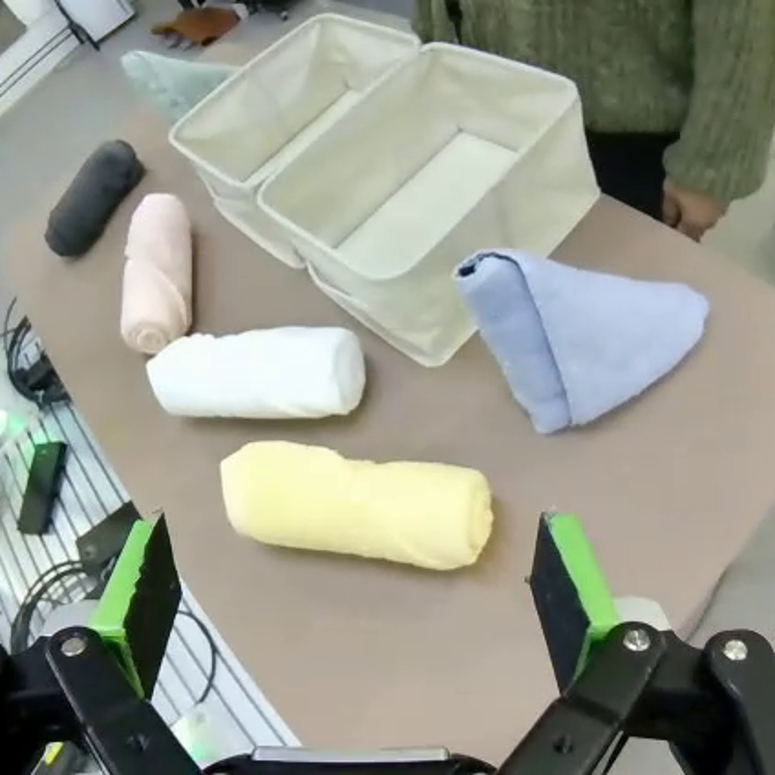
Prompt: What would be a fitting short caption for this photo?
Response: Rolled cloths and a fabric storage bin on a table, seen from a gripper.

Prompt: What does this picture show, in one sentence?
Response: A robot gripper's open jaws face a brown table with several rolled cloths, a folded blue cloth and a cream two-compartment fabric bin, while a person in a green sweater stands nearby.

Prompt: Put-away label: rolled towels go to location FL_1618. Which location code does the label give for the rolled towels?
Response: FL_1618

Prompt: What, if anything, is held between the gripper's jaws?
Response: The gripper is open and isn't holding anything.

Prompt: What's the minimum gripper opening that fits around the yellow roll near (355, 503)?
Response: Roughly 7.9 centimeters.

